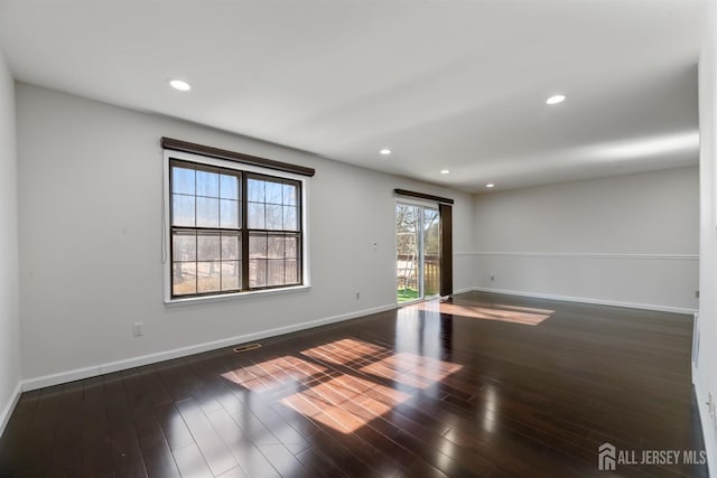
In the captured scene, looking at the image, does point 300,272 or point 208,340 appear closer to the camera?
point 208,340

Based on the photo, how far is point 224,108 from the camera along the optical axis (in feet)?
9.74

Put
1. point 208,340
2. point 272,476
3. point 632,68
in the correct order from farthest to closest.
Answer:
1. point 208,340
2. point 632,68
3. point 272,476

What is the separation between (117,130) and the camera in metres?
2.95

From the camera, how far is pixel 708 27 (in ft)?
5.68

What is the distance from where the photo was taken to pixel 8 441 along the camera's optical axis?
1.90 metres

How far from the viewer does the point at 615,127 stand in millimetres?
3430

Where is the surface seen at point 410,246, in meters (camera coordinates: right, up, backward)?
(1.08, -0.16, -6.49)

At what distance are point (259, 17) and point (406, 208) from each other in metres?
4.83

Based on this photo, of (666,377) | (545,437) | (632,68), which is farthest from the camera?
(666,377)

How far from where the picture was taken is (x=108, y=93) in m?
2.68

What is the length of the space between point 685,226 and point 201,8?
7.22 m

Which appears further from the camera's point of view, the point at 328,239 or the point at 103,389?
the point at 328,239

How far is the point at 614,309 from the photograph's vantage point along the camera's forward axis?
5465mm

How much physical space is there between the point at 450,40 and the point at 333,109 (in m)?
1.31

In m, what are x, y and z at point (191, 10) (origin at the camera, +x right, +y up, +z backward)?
(-0.93, 1.27, -1.74)

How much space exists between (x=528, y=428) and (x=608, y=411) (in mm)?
705

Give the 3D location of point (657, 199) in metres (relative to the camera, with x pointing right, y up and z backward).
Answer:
(5.14, 0.68, -5.41)

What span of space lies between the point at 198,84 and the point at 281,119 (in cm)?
85

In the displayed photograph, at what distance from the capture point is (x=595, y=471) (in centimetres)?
163

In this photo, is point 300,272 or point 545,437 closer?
point 545,437

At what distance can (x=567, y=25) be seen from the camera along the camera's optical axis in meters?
1.84

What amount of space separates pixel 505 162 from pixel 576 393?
3.48m
